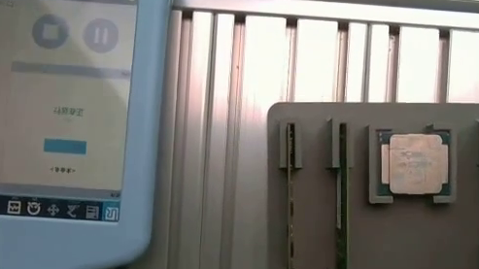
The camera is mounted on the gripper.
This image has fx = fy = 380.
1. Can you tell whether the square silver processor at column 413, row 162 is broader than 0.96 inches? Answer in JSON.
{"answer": true}
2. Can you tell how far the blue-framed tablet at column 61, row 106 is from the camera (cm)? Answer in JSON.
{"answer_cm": 25}
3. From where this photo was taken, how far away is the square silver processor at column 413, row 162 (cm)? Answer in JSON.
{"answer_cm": 27}
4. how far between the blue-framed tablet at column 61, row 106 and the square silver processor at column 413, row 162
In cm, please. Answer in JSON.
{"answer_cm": 24}
